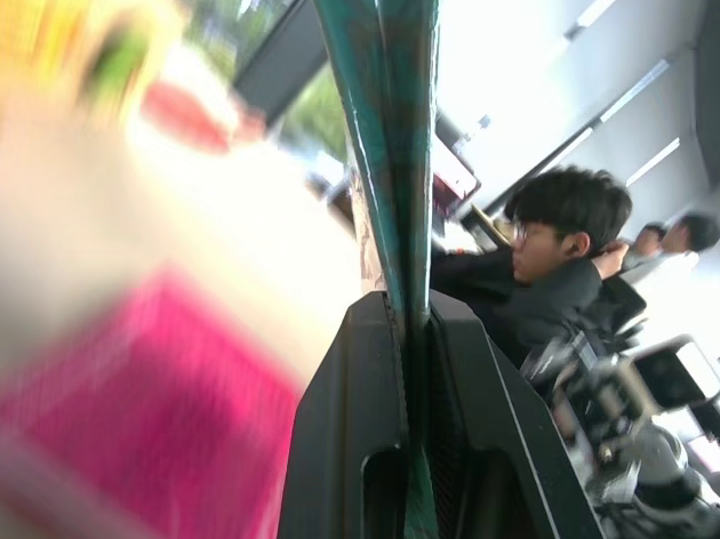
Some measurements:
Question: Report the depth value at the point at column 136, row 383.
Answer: 10.0 in

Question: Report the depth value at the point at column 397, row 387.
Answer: 2.5 in

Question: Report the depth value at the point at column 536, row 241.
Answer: 37.3 in

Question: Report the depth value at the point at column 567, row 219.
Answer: 36.5 in

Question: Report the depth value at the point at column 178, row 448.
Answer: 9.5 in

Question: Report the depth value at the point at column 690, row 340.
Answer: 12.5 in

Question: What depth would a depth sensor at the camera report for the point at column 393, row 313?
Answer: 3.0 in

